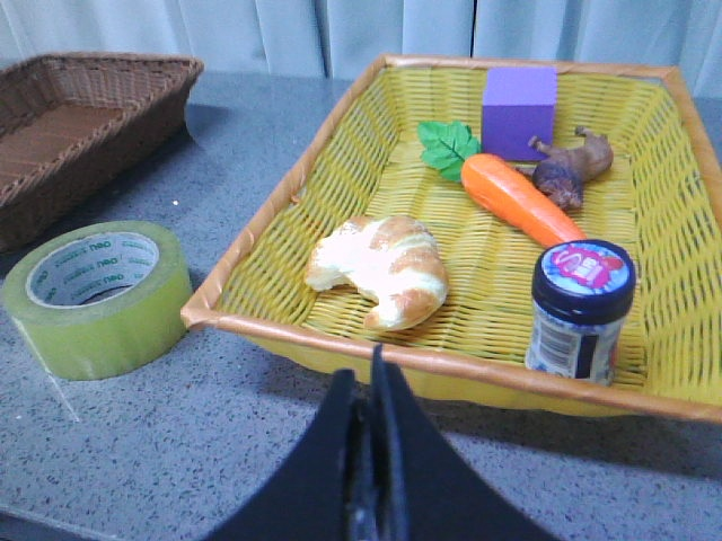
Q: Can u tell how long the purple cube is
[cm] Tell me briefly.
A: Somewhere around 8.5 cm.
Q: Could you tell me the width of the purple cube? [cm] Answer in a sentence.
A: I'd estimate 5.7 cm.
